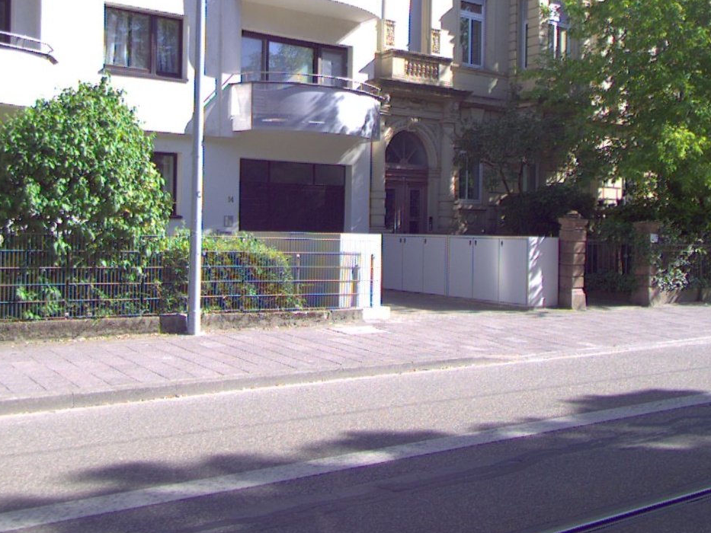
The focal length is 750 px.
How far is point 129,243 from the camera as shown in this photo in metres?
9.58

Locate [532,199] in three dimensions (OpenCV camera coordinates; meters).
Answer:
(4.51, -1.72, 20.46)

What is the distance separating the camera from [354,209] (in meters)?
19.2

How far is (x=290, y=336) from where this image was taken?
9399mm

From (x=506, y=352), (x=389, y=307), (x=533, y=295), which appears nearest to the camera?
(x=506, y=352)

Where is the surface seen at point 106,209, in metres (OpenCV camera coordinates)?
(-3.18, -0.68, 9.19)

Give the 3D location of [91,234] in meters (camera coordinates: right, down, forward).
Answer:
(-3.36, -0.38, 9.14)

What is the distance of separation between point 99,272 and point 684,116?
41.0 feet

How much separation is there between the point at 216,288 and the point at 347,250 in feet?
7.97

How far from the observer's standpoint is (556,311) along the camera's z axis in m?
13.6

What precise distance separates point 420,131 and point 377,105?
1.92 meters

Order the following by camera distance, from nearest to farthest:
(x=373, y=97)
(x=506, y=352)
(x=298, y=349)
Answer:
(x=298, y=349) → (x=506, y=352) → (x=373, y=97)

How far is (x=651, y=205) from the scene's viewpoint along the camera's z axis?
18.5 meters

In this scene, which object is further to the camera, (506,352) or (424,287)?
(424,287)

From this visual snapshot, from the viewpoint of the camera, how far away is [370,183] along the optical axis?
19.3 m

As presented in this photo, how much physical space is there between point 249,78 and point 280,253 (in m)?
6.19

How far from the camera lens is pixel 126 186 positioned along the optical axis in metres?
9.36

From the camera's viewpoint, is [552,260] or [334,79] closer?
[552,260]

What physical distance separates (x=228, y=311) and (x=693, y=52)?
1162 centimetres

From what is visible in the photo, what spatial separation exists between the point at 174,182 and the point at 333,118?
3.86m

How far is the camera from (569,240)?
1489 cm

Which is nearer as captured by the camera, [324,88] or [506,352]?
[506,352]

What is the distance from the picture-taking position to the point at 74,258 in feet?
30.1
